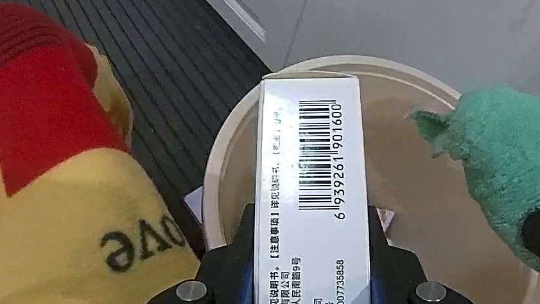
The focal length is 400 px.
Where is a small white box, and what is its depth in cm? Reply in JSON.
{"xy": [313, 303], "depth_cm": 8.5}
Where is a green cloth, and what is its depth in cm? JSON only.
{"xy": [526, 157], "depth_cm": 14.1}
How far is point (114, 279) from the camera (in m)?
0.14
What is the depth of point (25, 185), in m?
0.14
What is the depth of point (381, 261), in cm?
9.0
